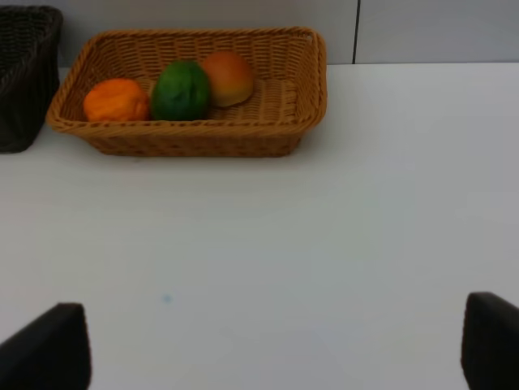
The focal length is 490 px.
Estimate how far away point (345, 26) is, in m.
0.61
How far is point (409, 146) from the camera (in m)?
0.54
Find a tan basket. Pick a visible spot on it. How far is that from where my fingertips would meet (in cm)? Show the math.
Where the fingertips would meet: at (277, 324), depth ≈ 12.0 cm
Tan basket: at (265, 126), depth ≈ 48.1 cm
Ahead = object depth - fingertip depth = 48.1 - 12.0 = 36.1 cm
Right of the fingertips ≈ 0.3 cm
Down from the fingertips ≈ -10.2 cm
Distance = √(ahead² + right² + down²) = √(36.1² + 0.3² + (-10.2)²) = 37.5 cm
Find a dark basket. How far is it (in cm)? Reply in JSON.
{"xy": [29, 28], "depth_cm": 61.4}
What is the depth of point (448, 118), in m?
0.57
